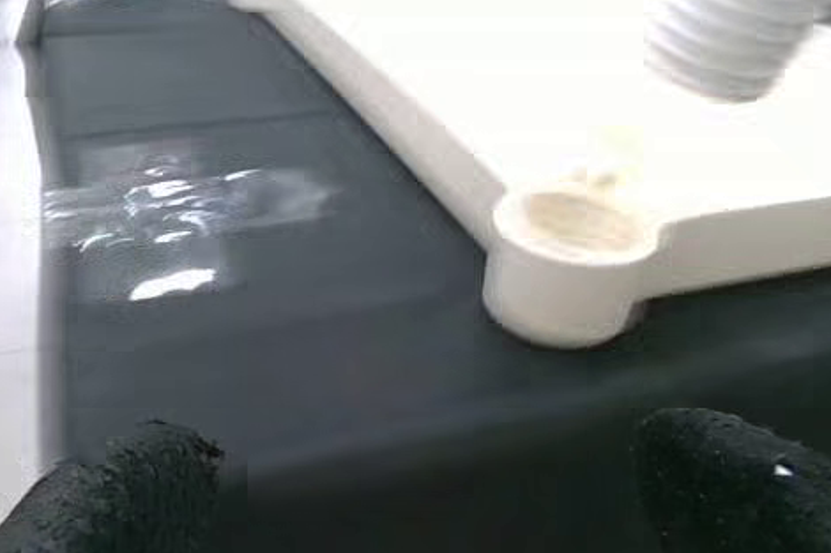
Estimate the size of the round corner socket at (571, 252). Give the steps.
Actual size ≈ 6.5 cm
Edge pixels: (558, 347), (582, 184)
Size in the image = √((582 − 558)² + (347 − 184)²) = 165 px
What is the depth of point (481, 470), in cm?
22.9
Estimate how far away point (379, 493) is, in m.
0.22
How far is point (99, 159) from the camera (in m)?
0.38
